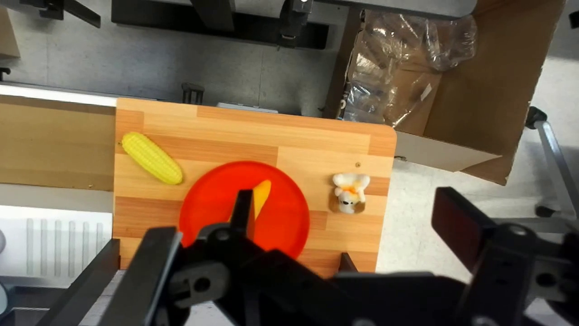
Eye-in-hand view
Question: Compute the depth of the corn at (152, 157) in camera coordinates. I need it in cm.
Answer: approximately 42.6 cm

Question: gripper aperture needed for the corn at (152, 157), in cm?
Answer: approximately 3.4 cm

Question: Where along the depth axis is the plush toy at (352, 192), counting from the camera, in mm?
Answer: approximately 448 mm

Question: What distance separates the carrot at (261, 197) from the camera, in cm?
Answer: approximately 45.0 cm

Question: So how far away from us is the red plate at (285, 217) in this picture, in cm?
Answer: approximately 47.9 cm

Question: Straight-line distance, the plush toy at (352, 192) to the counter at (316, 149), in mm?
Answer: approximately 80 mm

